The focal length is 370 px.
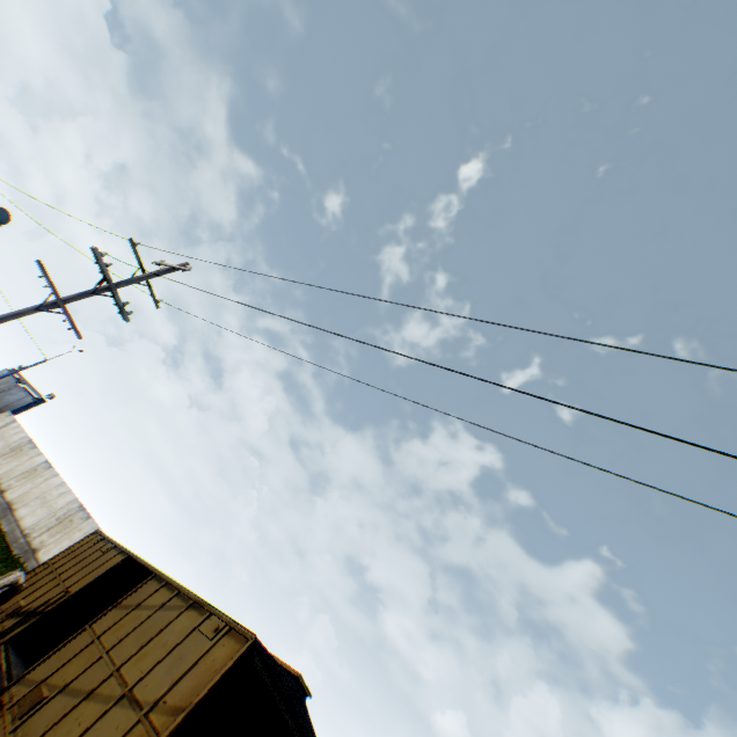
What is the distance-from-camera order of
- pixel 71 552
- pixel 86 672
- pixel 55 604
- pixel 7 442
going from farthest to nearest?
pixel 7 442, pixel 71 552, pixel 55 604, pixel 86 672

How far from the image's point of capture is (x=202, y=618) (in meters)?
7.32

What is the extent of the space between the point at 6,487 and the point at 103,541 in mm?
18801

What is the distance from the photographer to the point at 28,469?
2641 cm

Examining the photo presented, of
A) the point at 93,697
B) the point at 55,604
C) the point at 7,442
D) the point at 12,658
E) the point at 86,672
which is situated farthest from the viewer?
the point at 7,442

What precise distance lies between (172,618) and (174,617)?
0.16 ft

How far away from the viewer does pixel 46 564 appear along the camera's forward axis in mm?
13643

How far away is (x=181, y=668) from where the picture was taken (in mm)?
6361

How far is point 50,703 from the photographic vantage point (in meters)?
6.75

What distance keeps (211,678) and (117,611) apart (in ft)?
15.2

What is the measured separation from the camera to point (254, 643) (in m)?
6.38

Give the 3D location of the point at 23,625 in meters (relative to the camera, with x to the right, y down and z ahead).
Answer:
(-9.30, 6.88, 9.95)

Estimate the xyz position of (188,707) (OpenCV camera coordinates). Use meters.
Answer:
(-2.69, 5.01, 5.50)

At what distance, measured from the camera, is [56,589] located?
37.2 feet

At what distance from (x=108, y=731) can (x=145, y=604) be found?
320cm

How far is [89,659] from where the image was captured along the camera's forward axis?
296 inches

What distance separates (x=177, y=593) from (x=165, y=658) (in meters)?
1.96

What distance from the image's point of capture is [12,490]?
81.3ft

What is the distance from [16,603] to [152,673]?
8.66 m

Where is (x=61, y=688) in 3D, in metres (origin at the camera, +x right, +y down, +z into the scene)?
(-5.78, 6.00, 6.96)

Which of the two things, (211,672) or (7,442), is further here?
(7,442)

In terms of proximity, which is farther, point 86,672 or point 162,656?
point 86,672

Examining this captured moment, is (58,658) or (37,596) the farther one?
(37,596)
